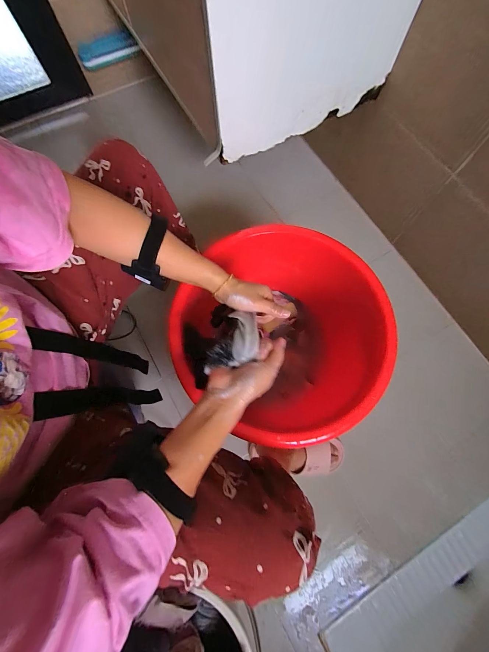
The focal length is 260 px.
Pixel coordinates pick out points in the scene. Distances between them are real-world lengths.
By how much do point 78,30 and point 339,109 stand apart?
0.954 metres

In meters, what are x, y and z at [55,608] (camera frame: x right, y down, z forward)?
(-0.126, 0.188, 0.175)

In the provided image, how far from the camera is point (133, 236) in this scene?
1.047 feet

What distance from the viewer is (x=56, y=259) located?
280 millimetres

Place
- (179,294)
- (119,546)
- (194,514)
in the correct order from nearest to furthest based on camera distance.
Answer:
(119,546) < (194,514) < (179,294)

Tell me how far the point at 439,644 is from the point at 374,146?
4.459 ft

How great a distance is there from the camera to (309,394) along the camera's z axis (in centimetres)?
61.1

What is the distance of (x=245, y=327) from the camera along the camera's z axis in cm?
35.7

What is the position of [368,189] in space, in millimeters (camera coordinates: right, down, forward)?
(404, -444, 856)

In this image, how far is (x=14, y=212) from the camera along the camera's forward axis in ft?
0.730

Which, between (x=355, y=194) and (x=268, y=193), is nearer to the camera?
(x=355, y=194)

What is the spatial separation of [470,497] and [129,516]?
864mm

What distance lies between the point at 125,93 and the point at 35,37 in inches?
11.04

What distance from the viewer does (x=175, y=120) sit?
1.092m

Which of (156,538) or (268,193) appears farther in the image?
(268,193)

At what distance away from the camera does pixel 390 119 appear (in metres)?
0.690

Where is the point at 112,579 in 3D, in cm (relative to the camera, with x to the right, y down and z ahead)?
(-10.9, 20.9, 21.7)

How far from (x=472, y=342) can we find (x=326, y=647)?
2.720ft

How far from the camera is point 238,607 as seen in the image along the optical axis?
18.16 inches

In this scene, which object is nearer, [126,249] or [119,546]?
[119,546]

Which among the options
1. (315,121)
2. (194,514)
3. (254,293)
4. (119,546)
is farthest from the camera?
(315,121)

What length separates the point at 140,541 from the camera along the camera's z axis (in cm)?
23.6

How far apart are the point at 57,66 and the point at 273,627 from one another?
180.8 cm
